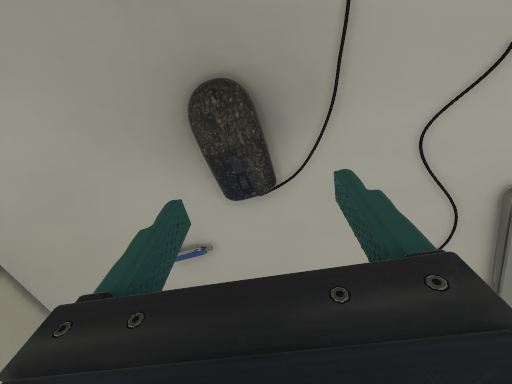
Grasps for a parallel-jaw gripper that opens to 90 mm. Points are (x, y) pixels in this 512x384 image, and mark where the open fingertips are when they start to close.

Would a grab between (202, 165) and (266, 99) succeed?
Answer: Yes

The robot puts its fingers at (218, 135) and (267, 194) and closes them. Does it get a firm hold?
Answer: No

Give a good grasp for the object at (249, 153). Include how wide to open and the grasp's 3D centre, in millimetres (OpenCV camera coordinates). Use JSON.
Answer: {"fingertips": [[196, 154], [276, 128]], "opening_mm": 78, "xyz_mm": [-19, -46, 224]}

